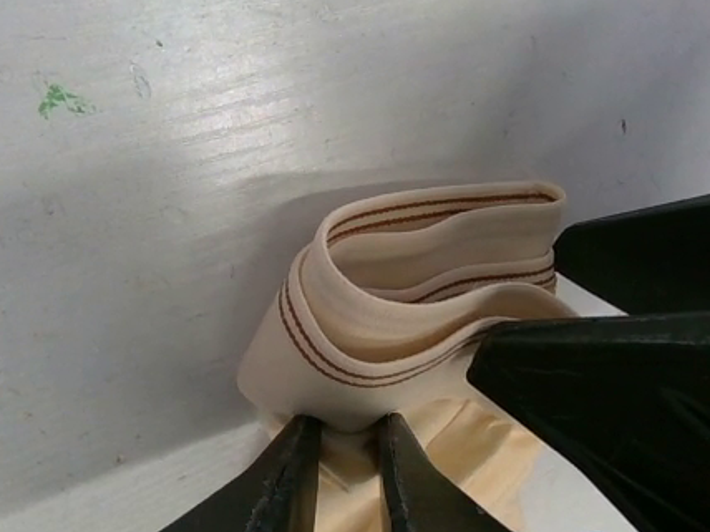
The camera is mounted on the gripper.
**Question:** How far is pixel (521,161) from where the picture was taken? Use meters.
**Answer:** About 0.154 meters

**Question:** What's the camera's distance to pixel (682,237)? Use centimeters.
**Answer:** About 13.9 centimeters

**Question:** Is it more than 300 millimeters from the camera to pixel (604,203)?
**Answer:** No

